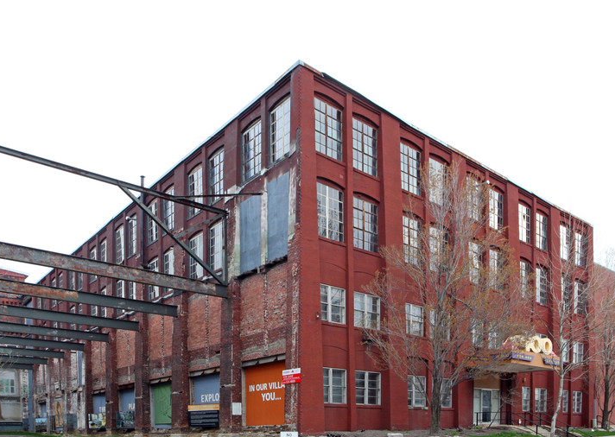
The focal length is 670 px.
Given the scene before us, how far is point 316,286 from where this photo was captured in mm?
27414

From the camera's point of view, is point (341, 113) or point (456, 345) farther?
point (341, 113)

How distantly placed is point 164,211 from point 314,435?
66.4 feet

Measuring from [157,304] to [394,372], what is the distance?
13.7 metres

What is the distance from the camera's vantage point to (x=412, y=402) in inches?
1207

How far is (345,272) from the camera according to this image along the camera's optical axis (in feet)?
95.2

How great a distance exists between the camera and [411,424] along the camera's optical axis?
3028 centimetres

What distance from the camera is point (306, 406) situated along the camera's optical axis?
25798 millimetres

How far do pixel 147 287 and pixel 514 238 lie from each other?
23.0 metres

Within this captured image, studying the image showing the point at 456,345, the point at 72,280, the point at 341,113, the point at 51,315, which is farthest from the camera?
the point at 72,280

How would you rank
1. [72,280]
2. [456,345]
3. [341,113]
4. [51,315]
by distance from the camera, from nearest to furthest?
[456,345] < [341,113] < [51,315] < [72,280]

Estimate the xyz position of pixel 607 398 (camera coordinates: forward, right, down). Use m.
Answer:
(39.86, 18.01, 10.80)

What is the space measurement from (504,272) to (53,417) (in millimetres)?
48107

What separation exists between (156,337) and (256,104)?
16.3 meters

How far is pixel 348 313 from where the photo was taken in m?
28.5

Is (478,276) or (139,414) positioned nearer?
(478,276)

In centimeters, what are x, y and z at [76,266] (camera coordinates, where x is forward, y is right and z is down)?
(2672, -923, 191)

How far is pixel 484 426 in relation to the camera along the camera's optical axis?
114 ft

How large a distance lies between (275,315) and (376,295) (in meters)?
4.53

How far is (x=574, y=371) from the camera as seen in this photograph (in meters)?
43.7

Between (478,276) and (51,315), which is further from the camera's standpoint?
(51,315)

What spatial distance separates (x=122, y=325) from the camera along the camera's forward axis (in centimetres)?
4066

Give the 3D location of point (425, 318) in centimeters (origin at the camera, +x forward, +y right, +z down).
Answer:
(2665, 470, 398)
